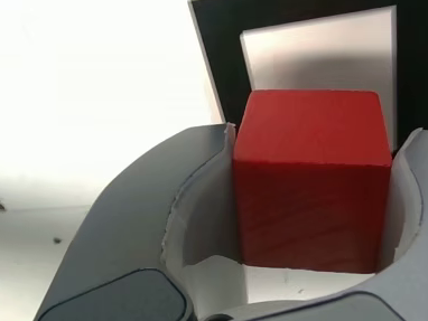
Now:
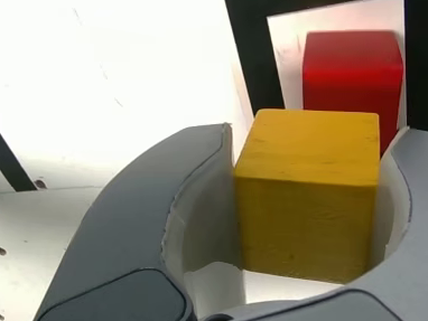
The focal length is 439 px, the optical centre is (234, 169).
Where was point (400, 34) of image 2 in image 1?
[389, 51]
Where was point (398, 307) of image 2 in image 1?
on the gripper
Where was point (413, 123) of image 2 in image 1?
hidden
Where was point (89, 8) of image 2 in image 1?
[40, 21]
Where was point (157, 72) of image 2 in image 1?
[121, 90]
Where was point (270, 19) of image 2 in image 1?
[245, 35]
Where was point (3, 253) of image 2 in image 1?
out of view
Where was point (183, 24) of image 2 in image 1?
[147, 39]
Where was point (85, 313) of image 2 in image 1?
on the gripper
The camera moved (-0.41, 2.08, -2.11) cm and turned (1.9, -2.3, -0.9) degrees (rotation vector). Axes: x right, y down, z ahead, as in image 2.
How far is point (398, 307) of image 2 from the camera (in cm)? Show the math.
In image 1: it moves with the camera, so can't triangulate
Depth by eye ≈ 6.0 cm
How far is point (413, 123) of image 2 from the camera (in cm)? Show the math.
In image 1: hidden, so can't triangulate
Depth by eye ≈ 22.7 cm
